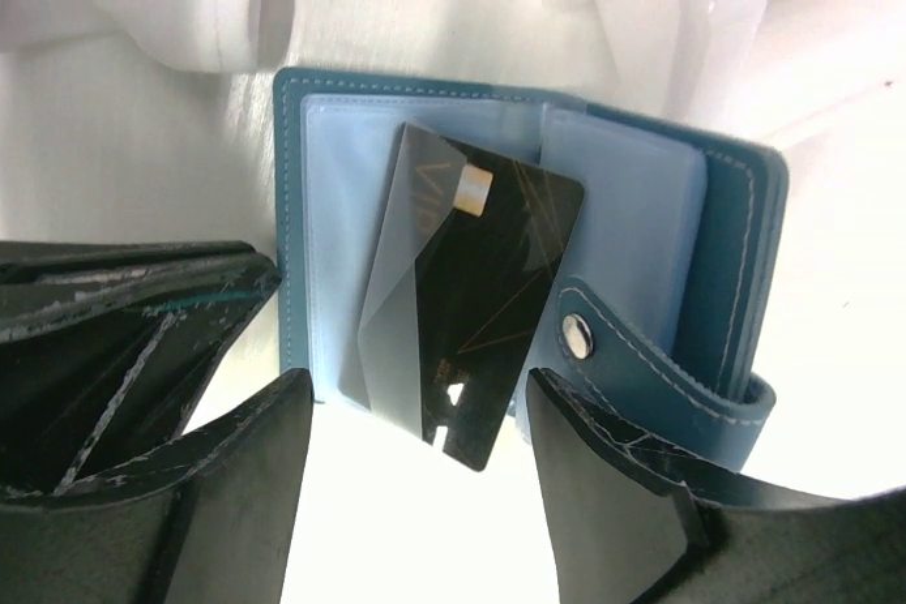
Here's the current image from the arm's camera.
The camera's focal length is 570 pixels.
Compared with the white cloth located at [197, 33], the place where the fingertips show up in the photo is lower.
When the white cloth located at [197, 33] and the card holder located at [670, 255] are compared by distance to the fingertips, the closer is the card holder.
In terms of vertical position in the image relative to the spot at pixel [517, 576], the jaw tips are further up.
